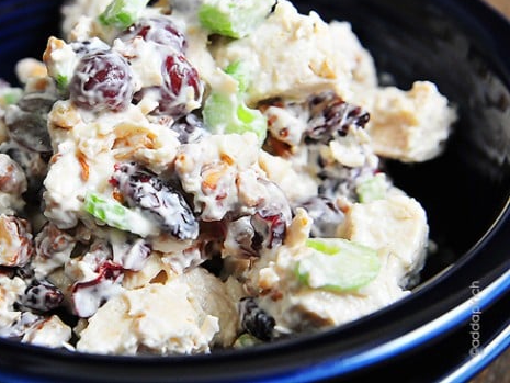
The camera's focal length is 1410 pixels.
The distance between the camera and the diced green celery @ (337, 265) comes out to 31 centimetres.
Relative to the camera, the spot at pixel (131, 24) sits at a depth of 34 centimetres.
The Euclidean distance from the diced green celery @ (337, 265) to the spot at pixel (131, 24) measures 8 centimetres.
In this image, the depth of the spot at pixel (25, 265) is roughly 32 centimetres.
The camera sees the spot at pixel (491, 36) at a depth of 36 centimetres.
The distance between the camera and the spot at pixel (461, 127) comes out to 37 centimetres.
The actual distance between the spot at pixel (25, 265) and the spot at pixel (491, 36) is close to 13 centimetres.
